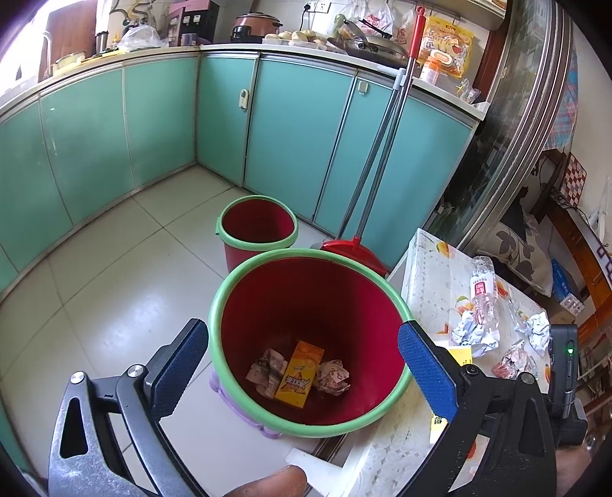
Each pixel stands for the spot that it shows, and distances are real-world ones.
Q: The spot at pixel (178, 208) and the spot at pixel (137, 129): distance? Spell it out.
A: forty-eight centimetres
Q: At what distance from the camera does the spot at pixel (343, 177) appear? Spell it out.
A: eighty-seven centimetres
Q: For this image, determine the depth of the spot at pixel (420, 406). Spell it out.
A: twenty-three centimetres
Q: What is the distance between the camera and the spot at pixel (178, 208)? Spell it out.
A: one hundred four centimetres
Q: Work out how far the spot at pixel (204, 191) is from the camera's viewpoint. Spell it out.
A: one hundred seventeen centimetres
Q: The spot at pixel (445, 312): more than 45 centimetres from the lens or not?
A: no
Q: The spot at pixel (433, 166) is it farther from camera than the spot at pixel (137, 129)?
A: no
Q: Distance, the spot at pixel (420, 406) to the spot at pixel (343, 177)? Spell it out.
A: eighty-one centimetres
